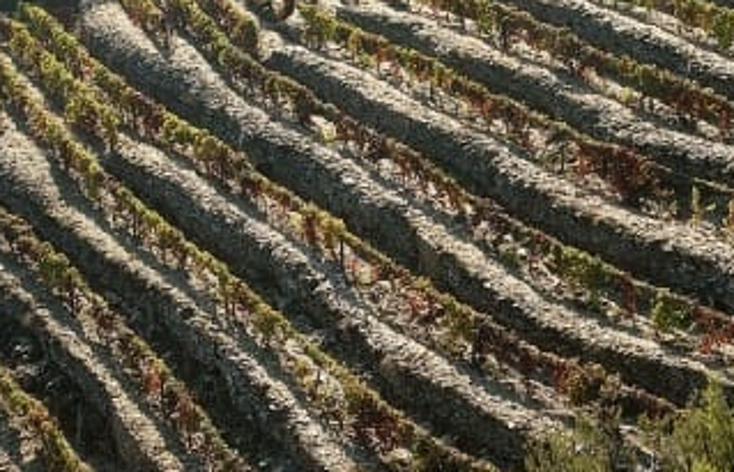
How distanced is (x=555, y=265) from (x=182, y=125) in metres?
10.9

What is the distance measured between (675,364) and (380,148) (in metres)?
9.68

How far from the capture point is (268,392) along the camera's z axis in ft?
72.0

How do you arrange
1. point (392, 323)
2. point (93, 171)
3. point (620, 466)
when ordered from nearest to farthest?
1. point (620, 466)
2. point (392, 323)
3. point (93, 171)

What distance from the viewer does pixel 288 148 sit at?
28136mm

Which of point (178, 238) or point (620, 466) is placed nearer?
point (620, 466)

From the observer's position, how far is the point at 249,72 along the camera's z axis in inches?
1247

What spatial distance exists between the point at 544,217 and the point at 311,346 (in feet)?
18.4

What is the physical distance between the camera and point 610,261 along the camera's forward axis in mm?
23202

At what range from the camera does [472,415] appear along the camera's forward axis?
803 inches

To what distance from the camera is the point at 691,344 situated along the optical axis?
20.5 m

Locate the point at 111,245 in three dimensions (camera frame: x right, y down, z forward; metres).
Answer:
(-5.69, 0.20, 26.74)

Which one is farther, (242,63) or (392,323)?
(242,63)

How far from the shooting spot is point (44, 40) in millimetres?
38102

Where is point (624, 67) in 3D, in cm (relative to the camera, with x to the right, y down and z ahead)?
(594, -387, 2732)

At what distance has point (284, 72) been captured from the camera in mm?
31900

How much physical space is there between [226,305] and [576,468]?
11.0 meters

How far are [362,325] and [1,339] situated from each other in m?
8.20

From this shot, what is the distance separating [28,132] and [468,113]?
12.2 m

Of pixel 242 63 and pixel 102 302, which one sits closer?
pixel 102 302

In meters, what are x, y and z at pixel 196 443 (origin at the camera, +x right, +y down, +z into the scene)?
(-3.05, 3.70, 21.68)

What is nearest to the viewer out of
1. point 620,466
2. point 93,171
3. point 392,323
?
point 620,466

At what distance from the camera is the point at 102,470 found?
22.2m
